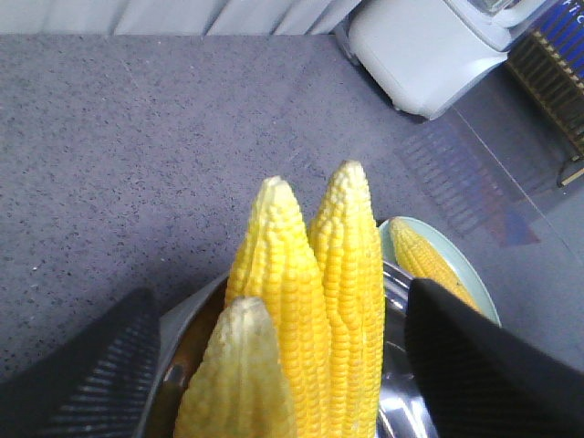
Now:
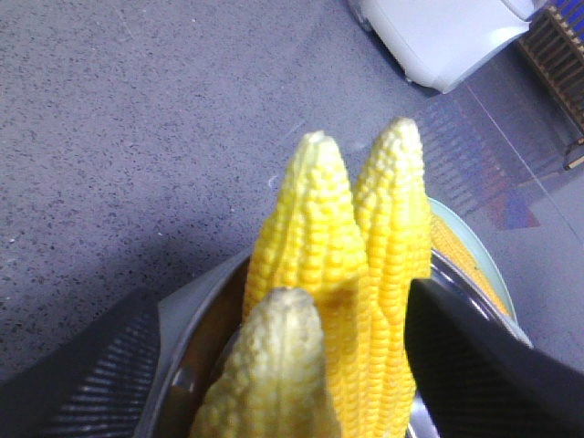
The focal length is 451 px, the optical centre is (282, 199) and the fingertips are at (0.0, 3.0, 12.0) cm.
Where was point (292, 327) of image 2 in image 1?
[248, 324]
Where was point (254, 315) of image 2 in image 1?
[221, 317]
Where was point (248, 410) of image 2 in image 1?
[218, 387]
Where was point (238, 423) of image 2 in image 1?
[211, 398]
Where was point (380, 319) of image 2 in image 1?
[341, 325]
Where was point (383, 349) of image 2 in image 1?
[345, 351]
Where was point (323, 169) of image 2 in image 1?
[279, 206]
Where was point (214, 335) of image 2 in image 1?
[202, 340]
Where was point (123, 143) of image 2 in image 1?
[130, 180]
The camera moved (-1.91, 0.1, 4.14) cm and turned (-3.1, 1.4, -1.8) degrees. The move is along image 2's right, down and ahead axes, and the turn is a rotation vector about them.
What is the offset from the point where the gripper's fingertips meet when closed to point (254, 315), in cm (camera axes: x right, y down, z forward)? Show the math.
Same point in image 1: (221, 317)
Lens distortion: small
Corrected for the turn = (221, 317) rotated by (3.1, -1.4, 1.8) degrees = (207, 290)
Shift in x = 207 − 254 = -47 px
Pixels from centre = 207 − 282 = -75 px
Depth = (focal length × move right − pixels from centre × move ahead) / shift = (451 × (-1.91) − (-75) × 4.14) / (-47) = (-861.41 − (-310.5)) / (-47) = -550.91 / (-47) = 11.7 cm
Right of the camera = (x − centre x) × depth / focal length = (254 − 282) × 11.7 / 451 = -0.7 cm
Down from the camera = (y − centre y) × depth / focal length = (315 − 199) × 11.7 / 451 = 3.0 cm
Offset = (right, down, depth) − fingertips = (-0.7, 3.0, 11.7) − (0.0, 3.0, 12.0) = (-0.7, 0.0, -0.3) cm
Between the fingers? yes
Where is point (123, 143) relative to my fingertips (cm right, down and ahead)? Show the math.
Same point in image 1: (130, 180)
Lens distortion: small
Corrected for the turn = (130, 180) rotated by (3.1, -1.4, 1.8) degrees = (118, 150)
Shift in y = 150 − 143 = 7 px, too small to triangulate
Depth ≈ 33.2 cm
Right of the camera = (x − centre x) × depth / focal length = (123 − 282) × 33.2 / 451 = -11.7 cm
Down from the camera = (y − centre y) × depth / focal length = (143 − 199) × 33.2 / 451 = -4.1 cm
Offset = (right, down, depth) − fingertips = (-11.7, -4.1, 33.2) − (0.0, 3.0, 12.0) = (-11.7, -7.1, 21.2) cm
Between the fingers? no
